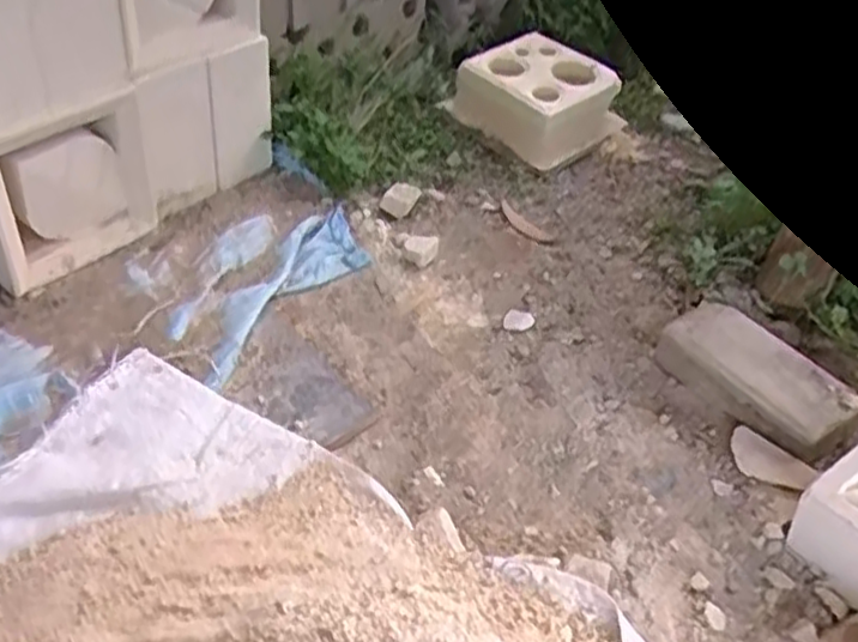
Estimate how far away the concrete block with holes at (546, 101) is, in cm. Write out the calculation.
Endpoints: (467, 57), (602, 141)
Actual size ≈ 27.6 cm
Size in the image = sqrt((602 - 467)^2 + (141 - 57)^2) = 159 px
Focal length ≈ 820 px
Distance from the camera = focal length * actual size / size in the image = 820 * 27.6 / 159 = 142.3 cm
